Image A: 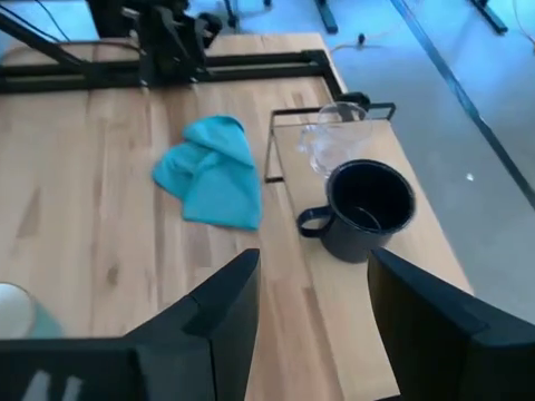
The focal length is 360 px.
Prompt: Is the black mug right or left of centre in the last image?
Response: Right.

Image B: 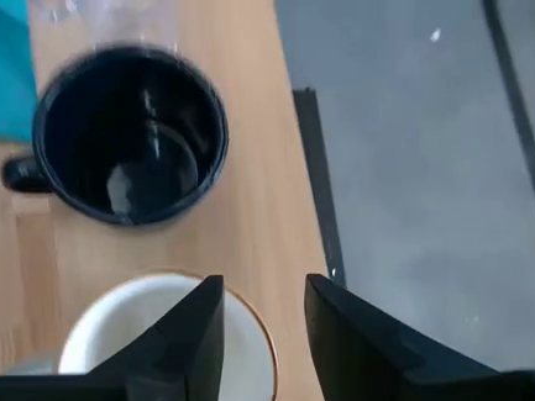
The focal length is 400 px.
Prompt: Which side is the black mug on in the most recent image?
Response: Left.

